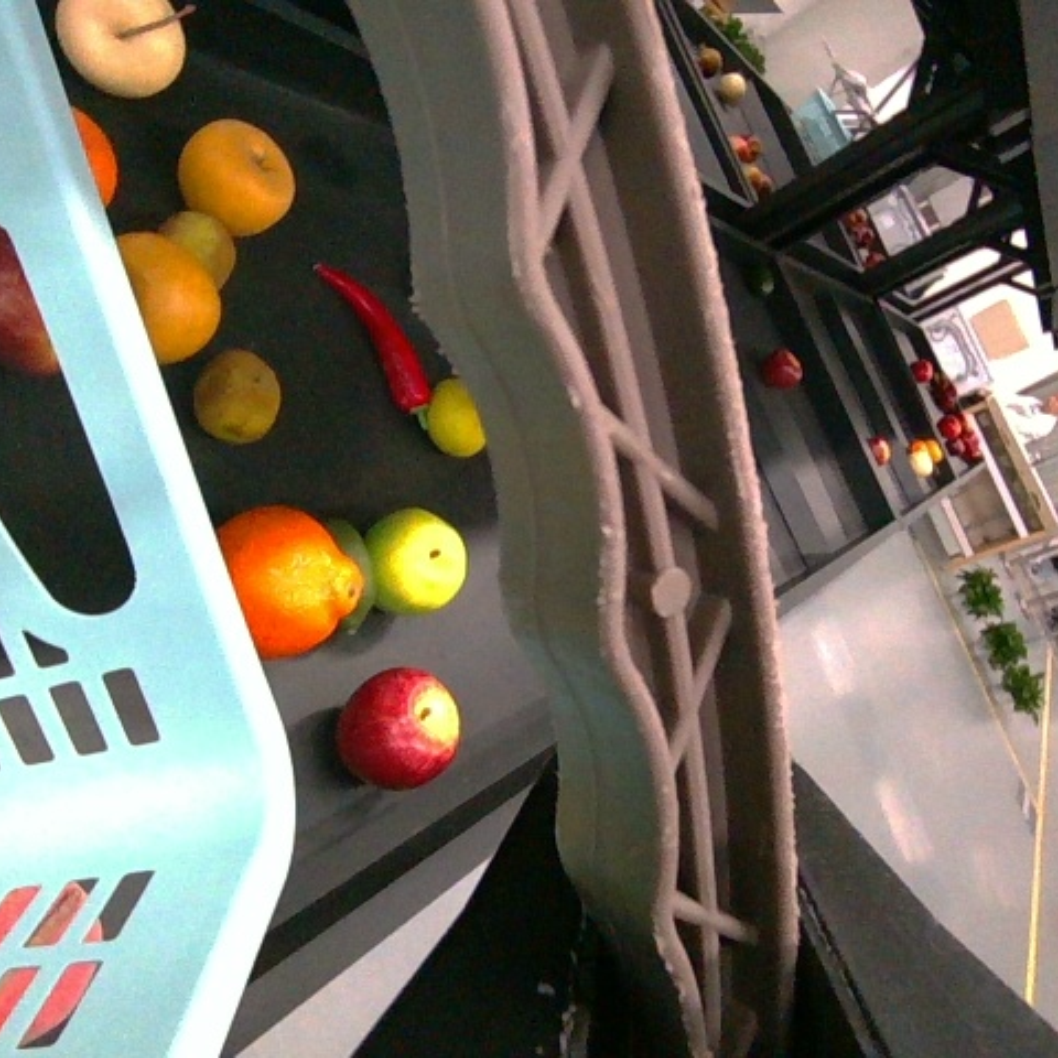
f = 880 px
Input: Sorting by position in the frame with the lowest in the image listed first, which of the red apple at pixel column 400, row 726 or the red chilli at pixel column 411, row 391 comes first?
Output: the red apple
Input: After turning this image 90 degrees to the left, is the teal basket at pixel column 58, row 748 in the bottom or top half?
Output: bottom
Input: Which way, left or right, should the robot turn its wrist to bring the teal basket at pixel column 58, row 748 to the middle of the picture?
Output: left
